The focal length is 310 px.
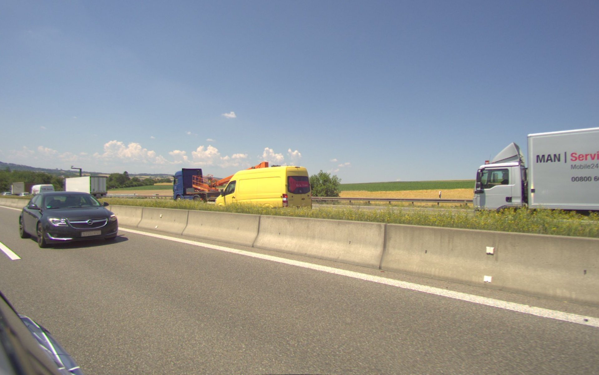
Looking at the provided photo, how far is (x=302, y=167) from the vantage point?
1314 centimetres

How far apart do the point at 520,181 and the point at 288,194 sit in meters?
8.72

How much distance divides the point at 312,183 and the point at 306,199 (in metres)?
0.67

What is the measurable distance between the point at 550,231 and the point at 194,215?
8.91 m

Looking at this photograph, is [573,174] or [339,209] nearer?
[339,209]

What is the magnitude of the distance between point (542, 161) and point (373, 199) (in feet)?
57.2

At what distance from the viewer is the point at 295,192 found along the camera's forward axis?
13.2 m

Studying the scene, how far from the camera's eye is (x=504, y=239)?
461 centimetres

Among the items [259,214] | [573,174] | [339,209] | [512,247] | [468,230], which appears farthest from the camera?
[573,174]

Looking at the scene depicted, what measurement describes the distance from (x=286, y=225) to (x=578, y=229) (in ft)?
17.2

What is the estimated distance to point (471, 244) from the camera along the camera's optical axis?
481cm

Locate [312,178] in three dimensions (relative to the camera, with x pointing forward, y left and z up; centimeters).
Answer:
(1306, -75, 31)

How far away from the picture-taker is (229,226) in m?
8.80

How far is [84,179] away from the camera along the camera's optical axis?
5419cm

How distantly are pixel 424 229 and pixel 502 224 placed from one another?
6.14ft

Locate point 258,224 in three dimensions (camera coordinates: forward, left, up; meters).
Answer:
(8.11, 0.95, -0.97)

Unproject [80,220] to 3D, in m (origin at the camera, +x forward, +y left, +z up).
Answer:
(11.35, 7.81, -1.21)

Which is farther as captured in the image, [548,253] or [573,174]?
[573,174]

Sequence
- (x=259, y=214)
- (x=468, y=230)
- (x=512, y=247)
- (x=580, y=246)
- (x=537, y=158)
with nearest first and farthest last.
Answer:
1. (x=580, y=246)
2. (x=512, y=247)
3. (x=468, y=230)
4. (x=259, y=214)
5. (x=537, y=158)

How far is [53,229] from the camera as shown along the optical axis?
1045cm

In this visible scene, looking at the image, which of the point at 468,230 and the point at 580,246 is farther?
the point at 468,230

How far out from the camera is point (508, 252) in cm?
452

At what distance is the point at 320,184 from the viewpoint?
1334 cm
